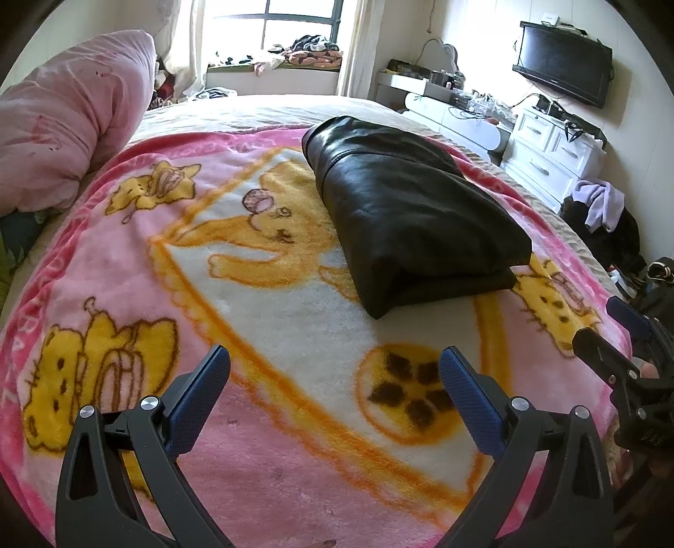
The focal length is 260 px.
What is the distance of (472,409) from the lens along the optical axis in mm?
76

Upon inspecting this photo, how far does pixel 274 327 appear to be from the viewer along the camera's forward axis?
0.210m

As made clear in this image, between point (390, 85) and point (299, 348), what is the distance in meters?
2.872

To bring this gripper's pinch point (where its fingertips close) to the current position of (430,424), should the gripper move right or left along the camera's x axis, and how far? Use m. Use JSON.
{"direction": "right", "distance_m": 0.071}

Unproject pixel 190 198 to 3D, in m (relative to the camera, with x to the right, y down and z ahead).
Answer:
(-0.221, -0.121, 0.340)

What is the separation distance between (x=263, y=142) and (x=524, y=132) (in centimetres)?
149.1

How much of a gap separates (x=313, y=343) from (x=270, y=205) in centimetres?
22.1

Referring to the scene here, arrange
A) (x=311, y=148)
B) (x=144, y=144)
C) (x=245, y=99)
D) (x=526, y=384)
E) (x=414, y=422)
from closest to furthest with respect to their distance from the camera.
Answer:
(x=414, y=422) → (x=526, y=384) → (x=311, y=148) → (x=144, y=144) → (x=245, y=99)

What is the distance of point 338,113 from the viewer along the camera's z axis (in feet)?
3.063

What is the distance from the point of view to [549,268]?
1.067 feet

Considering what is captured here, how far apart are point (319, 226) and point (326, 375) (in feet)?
0.635

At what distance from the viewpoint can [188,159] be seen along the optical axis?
1.488 feet

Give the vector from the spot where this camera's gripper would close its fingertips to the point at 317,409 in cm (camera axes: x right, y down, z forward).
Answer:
(-1.2, 5.7, 3.3)

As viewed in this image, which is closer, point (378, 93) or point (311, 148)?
point (311, 148)

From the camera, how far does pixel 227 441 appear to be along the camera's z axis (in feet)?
0.443

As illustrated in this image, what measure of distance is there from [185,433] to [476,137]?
6.211 feet

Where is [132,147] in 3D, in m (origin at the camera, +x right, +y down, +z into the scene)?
(-0.535, -0.342, 0.463)

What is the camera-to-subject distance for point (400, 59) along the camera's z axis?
2104 millimetres

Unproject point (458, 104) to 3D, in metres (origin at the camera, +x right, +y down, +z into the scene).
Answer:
(1.082, -1.509, 1.699)

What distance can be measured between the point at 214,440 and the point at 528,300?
0.370 metres

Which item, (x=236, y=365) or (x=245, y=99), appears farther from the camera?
(x=245, y=99)

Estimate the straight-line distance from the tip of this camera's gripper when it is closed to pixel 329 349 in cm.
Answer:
7.5

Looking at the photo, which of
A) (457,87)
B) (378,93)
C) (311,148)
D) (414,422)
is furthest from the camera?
(378,93)

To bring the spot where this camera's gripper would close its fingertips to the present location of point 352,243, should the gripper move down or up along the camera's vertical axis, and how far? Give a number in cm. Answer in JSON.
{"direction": "up", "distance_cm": 6.4}

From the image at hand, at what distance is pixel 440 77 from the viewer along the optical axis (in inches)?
68.40

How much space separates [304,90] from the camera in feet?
7.330

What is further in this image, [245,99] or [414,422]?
[245,99]
